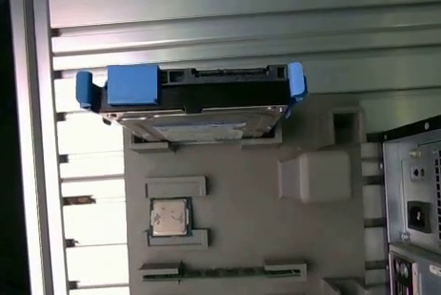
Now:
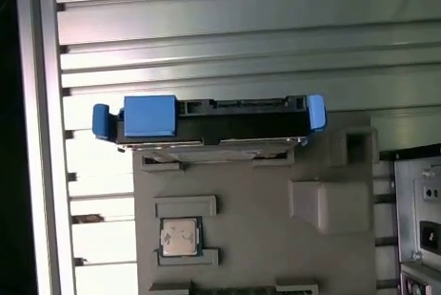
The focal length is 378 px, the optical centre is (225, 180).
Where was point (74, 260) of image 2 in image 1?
[65, 241]
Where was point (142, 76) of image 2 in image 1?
[134, 59]
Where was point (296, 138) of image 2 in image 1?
[277, 107]
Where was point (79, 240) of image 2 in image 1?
[70, 221]
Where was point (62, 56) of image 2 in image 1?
[53, 39]
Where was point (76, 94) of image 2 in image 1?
[68, 76]
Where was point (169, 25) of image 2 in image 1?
[159, 8]
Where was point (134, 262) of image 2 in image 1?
[125, 243]
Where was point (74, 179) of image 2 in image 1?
[66, 160]
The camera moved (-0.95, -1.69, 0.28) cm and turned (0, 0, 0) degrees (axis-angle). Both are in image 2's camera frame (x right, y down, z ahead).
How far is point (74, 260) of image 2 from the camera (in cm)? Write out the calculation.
In image 1: (65, 241)
Lens distortion: small
With the camera's turn undone = (65, 241) rotated by (0, 0, 0) degrees = (65, 241)
Disparity in y = 241 − 260 = -19 px
Pixels from centre = 241 − 180 = 61 px
Depth = (focal length × move down − pixels from centre × move ahead) / disparity = (378 × (-1.69) − 61 × 0.28) / (-19) = (-638.82 − 17.08) / (-19) = -655.9 / (-19) = 34.5 cm
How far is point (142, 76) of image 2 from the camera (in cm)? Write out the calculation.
In image 1: (134, 59)
Lens distortion: small
With the camera's turn undone = (134, 59) rotated by (0, 0, 0) degrees = (134, 59)
Disparity in y = 59 − 76 = -17 px
Pixels from centre = 59 − 180 = -121 px
Depth = (focal length × move down − pixels from centre × move ahead) / disparity = (378 × (-1.69) − (-121) × 0.28) / (-17) = (-638.82 − (-33.88)) / (-17) = -604.94 / (-17) = 35.6 cm
